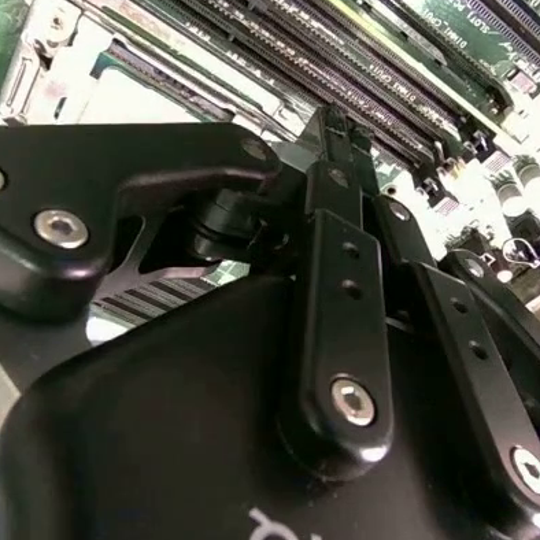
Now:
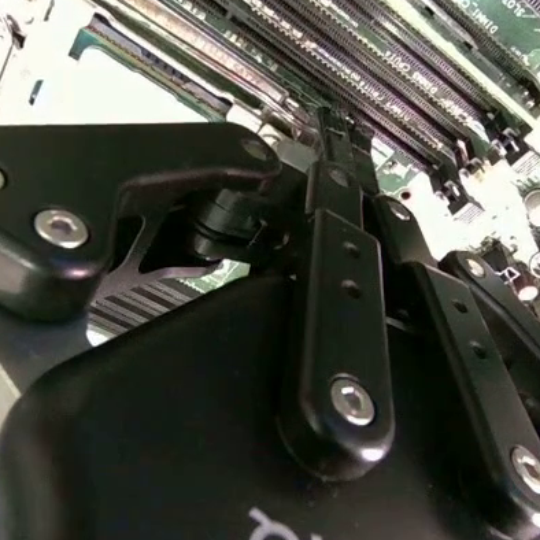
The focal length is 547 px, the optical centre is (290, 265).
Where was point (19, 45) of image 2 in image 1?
[46, 67]
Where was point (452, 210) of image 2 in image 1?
[432, 203]
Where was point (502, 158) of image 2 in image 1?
[474, 157]
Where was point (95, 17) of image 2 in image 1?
[113, 41]
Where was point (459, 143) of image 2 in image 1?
[437, 144]
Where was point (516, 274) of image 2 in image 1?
[492, 260]
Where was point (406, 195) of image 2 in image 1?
[391, 191]
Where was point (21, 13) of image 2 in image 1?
[48, 38]
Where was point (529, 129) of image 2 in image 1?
[496, 132]
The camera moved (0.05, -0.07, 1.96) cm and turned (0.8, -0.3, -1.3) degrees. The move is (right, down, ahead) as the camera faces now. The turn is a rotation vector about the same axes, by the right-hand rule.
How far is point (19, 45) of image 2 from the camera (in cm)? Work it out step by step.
In image 1: (46, 67)
Lens distortion: small
Corrected for the turn = (46, 67) rotated by (-0.8, 0.3, 1.3) degrees = (55, 71)
Shift in x = 55 − 19 = 36 px
Pixels from centre = 55 − 290 = -235 px
Depth = (focal length × move right − pixels from centre × move ahead) ÷ shift = (547 × 0.05 − (-235) × 1.96) ÷ 36 = (27.35 − (-460.6)) ÷ 36 = 487.95 ÷ 36 = 13.6 cm
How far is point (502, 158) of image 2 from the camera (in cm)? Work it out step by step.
In image 1: (474, 157)
Lens distortion: small
Corrected for the turn = (474, 157) rotated by (-0.8, 0.3, 1.3) degrees = (479, 169)
Shift in x = 479 − 502 = -23 px
Pixels from centre = 479 − 290 = 189 px
Depth = (focal length × move right − pixels from centre × move ahead) ÷ shift = (547 × 0.05 − 189 × 1.96) ÷ (-23) = (27.35 − 370.44) ÷ (-23) = -343.09 ÷ (-23) = 14.9 cm
